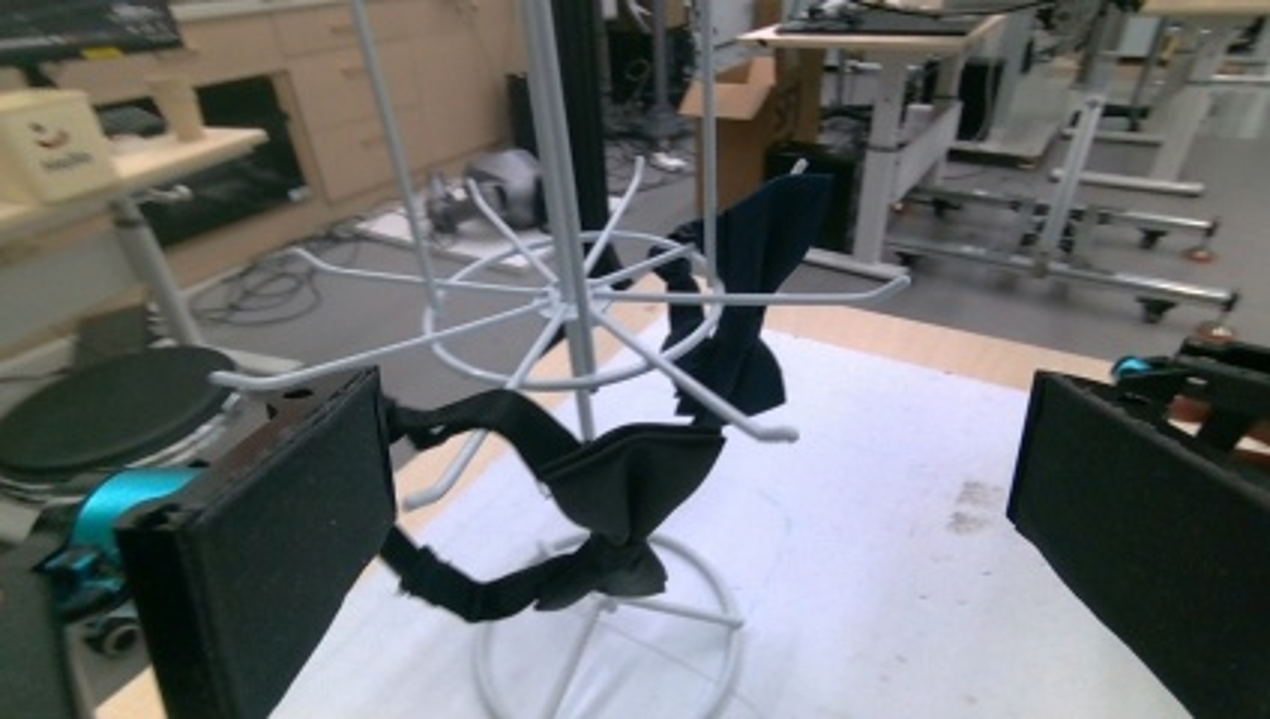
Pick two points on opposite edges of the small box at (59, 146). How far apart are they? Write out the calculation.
Physical size ≈ 16.6 cm
Opposite edges: (59, 91), (59, 199)
Size in the image = 199 − 91 = 108 px
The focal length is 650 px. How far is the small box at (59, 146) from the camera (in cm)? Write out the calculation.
Distance from the camera = focal length × physical size / size in the image = 650 × 16.6 / 108 = 99.9 cm
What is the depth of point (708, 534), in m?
0.394
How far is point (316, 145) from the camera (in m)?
2.475
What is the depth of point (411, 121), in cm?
279.5
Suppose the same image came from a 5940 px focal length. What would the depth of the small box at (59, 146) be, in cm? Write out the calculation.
Distance from the camera = focal length × physical size / size in the image = 5940 × 16.6 / 108 = 913.0 cm
